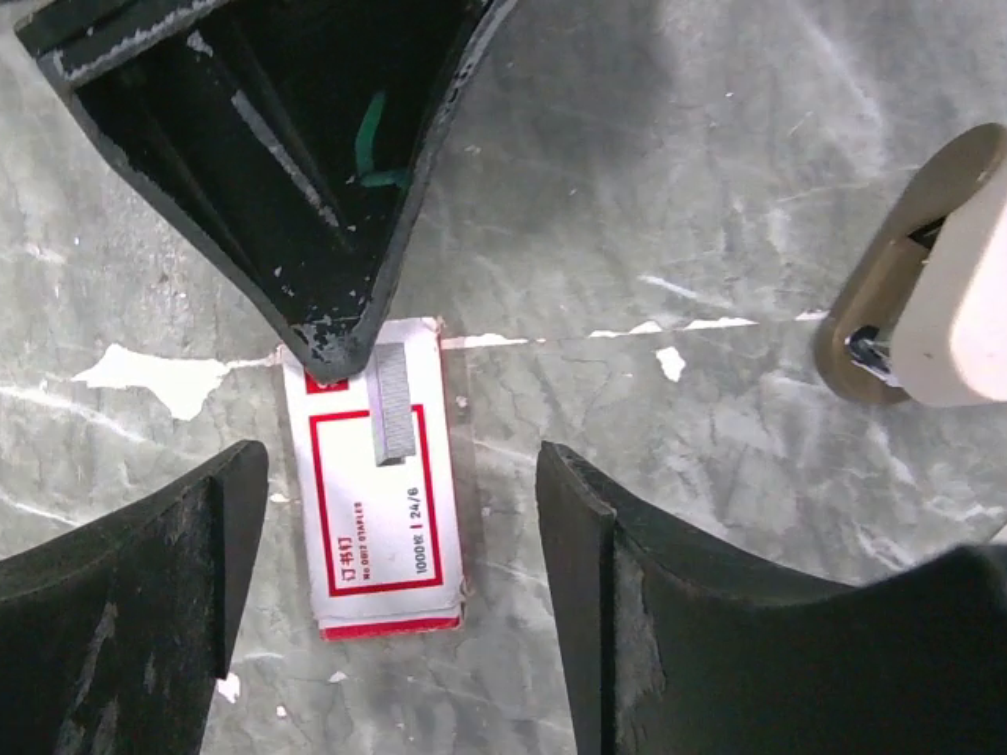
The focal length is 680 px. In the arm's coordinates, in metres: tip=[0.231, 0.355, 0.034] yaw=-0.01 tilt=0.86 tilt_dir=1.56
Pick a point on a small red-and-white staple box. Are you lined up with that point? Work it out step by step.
Small red-and-white staple box: pixel (376, 535)
Where the gripper would land if it went straight down: (402, 451)
Gap right in the picture ≈ -0.007 m
Gap up in the picture ≈ -0.021 m
Picture right, in the arm's axes = (cos(yaw), sin(yaw)) = (cos(-0.01), sin(-0.01)) = (1.000, -0.010)
Picture up, in the arm's axes = (-sin(yaw), cos(yaw)) = (0.010, 1.000)
Move = gap right × picture right + gap up × picture up = -0.007 × (1.000, -0.010) + (-0.021) × (0.010, 1.000) = (-0.007, -0.021) m
New position = tip + move = (0.231, 0.355) + (-0.007, -0.021) = (0.224, 0.334) m
Length of the move = √((-0.007)² + (-0.021)²) = 0.022 m
Lined up (within 0.02 m)? 0.022 ≥ 0.02, so no
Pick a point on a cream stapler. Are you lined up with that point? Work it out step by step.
Cream stapler: pixel (959, 268)
Where the gripper would land if it went straight down: (402, 451)
Gap right in the picture ≈ 0.115 m
Gap up in the picture ≈ 0.040 m
Picture right, in the arm's axes = (cos(yaw), sin(yaw)) = (cos(-0.01), sin(-0.01)) = (1.000, -0.010)
Picture up, in the arm's axes = (-sin(yaw), cos(yaw)) = (0.010, 1.000)
Move = gap right × picture right + gap up × picture up = 0.115 × (1.000, -0.010) + 0.040 × (0.010, 1.000) = (0.115, 0.039) m
New position = tip + move = (0.231, 0.355) + (0.115, 0.039) = (0.346, 0.394) m
Length of the move = √(0.115² + 0.039²) = 0.121 m
Lined up (within 0.02 m)? 0.121 ≥ 0.02, so no
